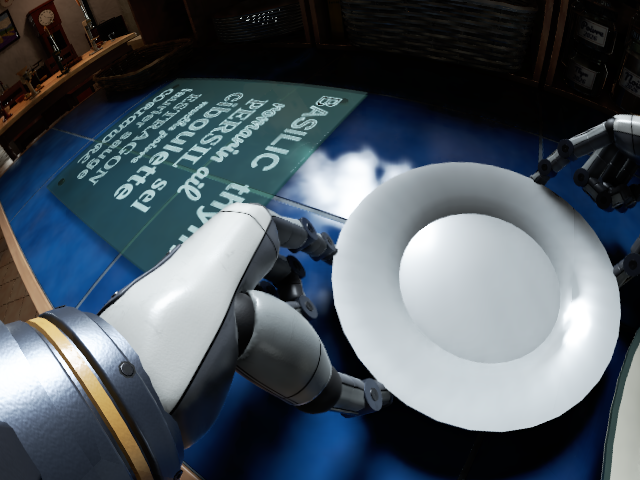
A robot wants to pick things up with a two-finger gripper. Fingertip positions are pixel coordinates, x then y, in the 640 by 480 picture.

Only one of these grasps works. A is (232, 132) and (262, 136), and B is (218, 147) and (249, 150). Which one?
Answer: B

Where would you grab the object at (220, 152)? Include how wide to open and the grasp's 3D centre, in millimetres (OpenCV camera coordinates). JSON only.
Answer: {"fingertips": [[220, 147], [244, 152]], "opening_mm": 40, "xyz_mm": [-101, -104, 353]}

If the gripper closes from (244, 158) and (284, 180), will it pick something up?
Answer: Yes

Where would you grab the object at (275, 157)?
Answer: [[249, 162], [285, 169]]

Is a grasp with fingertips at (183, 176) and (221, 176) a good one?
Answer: Yes

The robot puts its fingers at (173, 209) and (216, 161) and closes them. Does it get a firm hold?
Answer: No

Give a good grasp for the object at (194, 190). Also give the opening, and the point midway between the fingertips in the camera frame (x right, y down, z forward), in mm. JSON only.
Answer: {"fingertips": [[165, 192], [226, 181]], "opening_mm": 74, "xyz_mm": [-132, -56, 321]}

